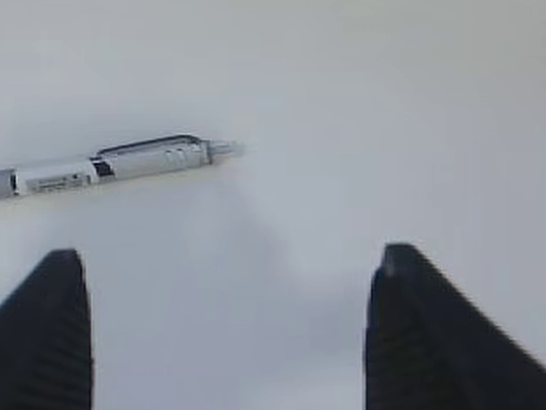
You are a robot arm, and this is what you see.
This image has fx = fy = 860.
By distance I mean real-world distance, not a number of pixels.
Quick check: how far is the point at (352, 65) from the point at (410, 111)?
3.4 cm.
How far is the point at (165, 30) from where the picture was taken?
40.0 cm.
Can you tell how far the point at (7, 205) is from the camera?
36.5 cm.
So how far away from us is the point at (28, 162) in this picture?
37.2 cm.
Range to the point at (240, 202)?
37.2 cm.
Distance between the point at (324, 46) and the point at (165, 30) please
7.6 cm.
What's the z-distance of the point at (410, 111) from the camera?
39.2 cm.
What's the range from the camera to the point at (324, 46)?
40.2 cm.
